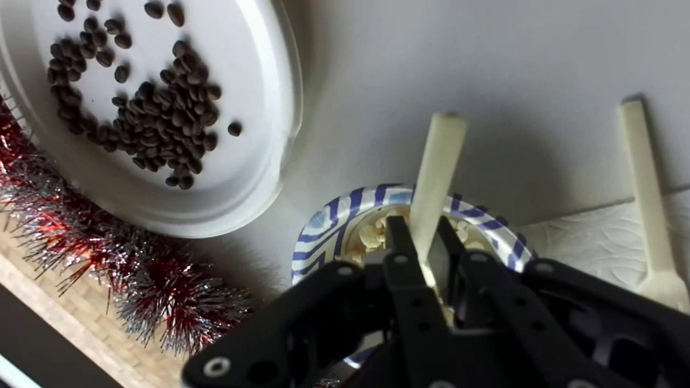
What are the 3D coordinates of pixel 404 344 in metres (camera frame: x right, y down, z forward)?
(0.012, 0.031, 0.083)

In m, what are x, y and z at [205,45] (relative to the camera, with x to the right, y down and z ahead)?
(-0.083, -0.089, 0.232)

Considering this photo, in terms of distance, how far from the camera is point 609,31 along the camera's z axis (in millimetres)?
174

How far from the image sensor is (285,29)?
198mm

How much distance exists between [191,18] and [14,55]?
0.446 ft

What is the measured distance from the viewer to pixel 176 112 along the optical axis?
0.823ft

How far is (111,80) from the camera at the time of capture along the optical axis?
0.261m

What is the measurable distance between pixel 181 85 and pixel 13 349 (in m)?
0.332

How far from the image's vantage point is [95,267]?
0.982 ft

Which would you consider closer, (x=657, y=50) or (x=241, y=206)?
(x=657, y=50)

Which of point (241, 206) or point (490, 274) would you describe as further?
point (241, 206)

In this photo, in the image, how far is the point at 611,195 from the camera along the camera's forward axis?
0.206 meters

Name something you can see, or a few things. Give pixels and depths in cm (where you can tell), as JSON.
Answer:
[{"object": "white spoon", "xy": [436, 167], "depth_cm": 13.7}, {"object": "small bowl", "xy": [317, 236]}]

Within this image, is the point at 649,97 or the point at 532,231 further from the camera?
the point at 532,231

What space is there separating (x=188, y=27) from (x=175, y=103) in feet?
0.155

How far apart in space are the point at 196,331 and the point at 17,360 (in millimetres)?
220

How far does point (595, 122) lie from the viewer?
19.2 centimetres

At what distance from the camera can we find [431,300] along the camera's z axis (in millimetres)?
98
